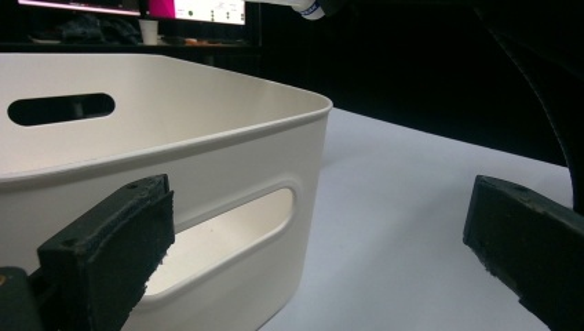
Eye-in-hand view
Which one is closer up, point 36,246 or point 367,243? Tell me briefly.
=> That would be point 36,246.
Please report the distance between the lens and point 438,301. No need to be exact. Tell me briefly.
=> Depth: 234 mm.
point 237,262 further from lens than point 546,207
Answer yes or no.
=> Yes
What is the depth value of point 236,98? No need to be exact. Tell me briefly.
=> The depth is 242 mm.
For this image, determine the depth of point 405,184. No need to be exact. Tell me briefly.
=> It's about 415 mm away.
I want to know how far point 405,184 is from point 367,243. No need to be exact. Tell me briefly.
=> I get 157 mm.
